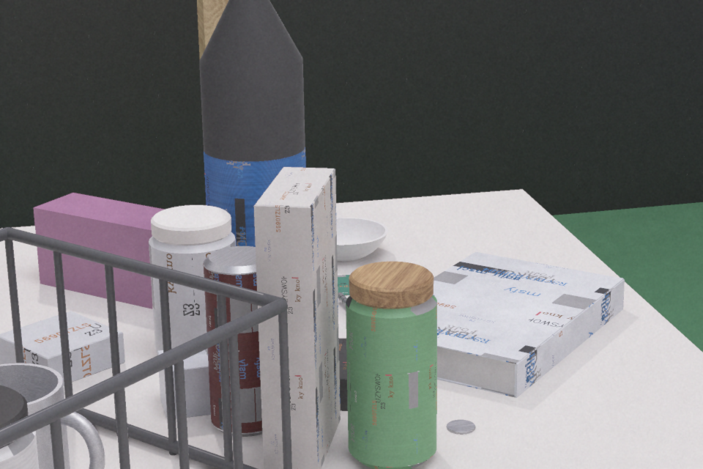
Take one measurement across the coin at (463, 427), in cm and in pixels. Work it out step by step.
True size ≈ 2.1 cm
Endpoints: (447, 427), (474, 427)
Apparent size = 474 - 447 = 27 px
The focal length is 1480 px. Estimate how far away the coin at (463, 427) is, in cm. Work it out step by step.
Distance from the camera = focal length × true size / apparent size = 1480 × 2.1 / 27 = 115.1 cm
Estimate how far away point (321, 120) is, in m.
3.841
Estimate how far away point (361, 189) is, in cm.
392.4
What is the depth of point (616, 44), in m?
3.964
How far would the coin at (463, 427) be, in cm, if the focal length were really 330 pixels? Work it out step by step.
Distance from the camera = focal length × true size / apparent size = 330 × 2.1 / 27 = 25.7 cm
